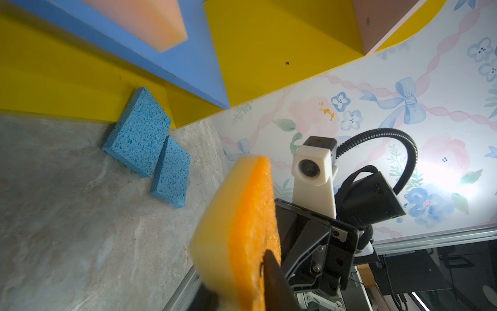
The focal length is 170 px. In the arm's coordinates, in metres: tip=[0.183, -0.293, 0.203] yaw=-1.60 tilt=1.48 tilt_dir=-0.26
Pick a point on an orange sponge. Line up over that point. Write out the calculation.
Orange sponge: at (237, 229)
Where the gripper would land: (18, 300)
Offset right in the picture ≈ -0.036 m (measured parallel to the ground, though from here the point appears right of the landing spot)
Offset up in the picture ≈ -0.004 m
Picture right, in the arm's axes = (cos(yaw), sin(yaw)) = (cos(-1.60), sin(-1.60)) = (-0.029, -1.000)
Picture up, in the arm's axes = (-sin(yaw), cos(yaw)) = (1.000, -0.029)
Move = offset right * picture right + offset up * picture up = -0.036 * (-0.029, -1.000) + (-0.004) * (1.000, -0.029) = (-0.003, 0.036) m
New position = tip + move = (0.183, -0.293) + (-0.003, 0.036) = (0.180, -0.257) m
Distance to move = sqrt((-0.003)^2 + 0.036^2) = 0.036 m
Lined up before moving (within 0.02 m)? 0.036 >= 0.02, so no
